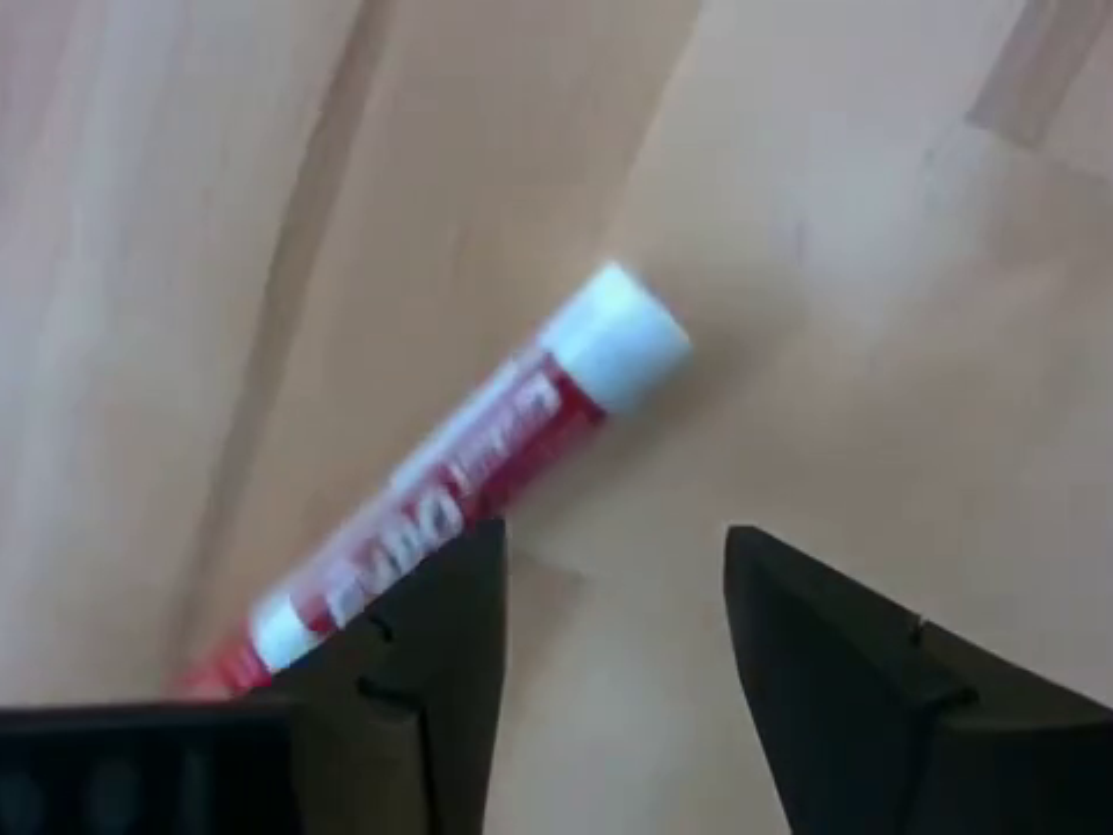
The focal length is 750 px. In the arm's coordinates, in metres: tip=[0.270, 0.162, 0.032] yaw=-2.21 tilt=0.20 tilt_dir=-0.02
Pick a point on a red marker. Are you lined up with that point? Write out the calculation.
Red marker: pixel (469, 474)
Where the gripper would land: (630, 506)
Offset right in the image ≈ -0.024 m
Offset up in the image ≈ 0.009 m
Image right, in the arm's axes = (cos(yaw), sin(yaw)) = (cos(-2.21), sin(-2.21)) = (-0.597, -0.803)
Image up, in the arm's axes = (-sin(yaw), cos(yaw)) = (0.803, -0.597)
Move = offset right · image right + offset up · image up = -0.024 · (-0.597, -0.803) + 0.009 · (0.803, -0.597) = (0.022, 0.014) m
New position = tip + move = (0.270, 0.162) + (0.022, 0.014) = (0.292, 0.176) m
Length of the move = √(0.022² + 0.014²) = 0.026 m
Lined up (within 0.02 m)? 0.026 ≥ 0.02, so no
